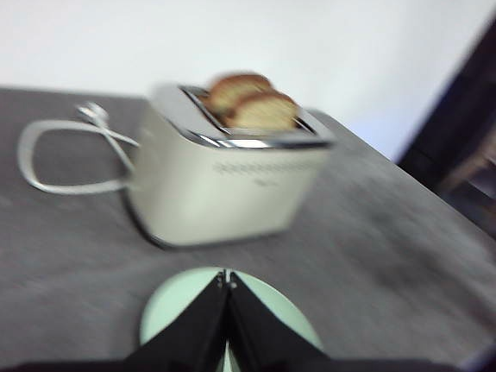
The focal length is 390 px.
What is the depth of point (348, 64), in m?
1.19
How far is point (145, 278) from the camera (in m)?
0.47
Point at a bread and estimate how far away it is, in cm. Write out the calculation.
Pixel: (270, 110)
Endpoints: (259, 128), (261, 92)
Span in the image = sqrt((261 - 259)^2 + (128 - 92)^2) = 36 px
True span ≈ 4.1 cm
Depth = focal length * true span / span in the image = 390 * 4.1 / 36 = 44.4 cm
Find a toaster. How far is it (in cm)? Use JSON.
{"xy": [213, 183], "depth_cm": 45.4}
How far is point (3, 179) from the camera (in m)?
0.53
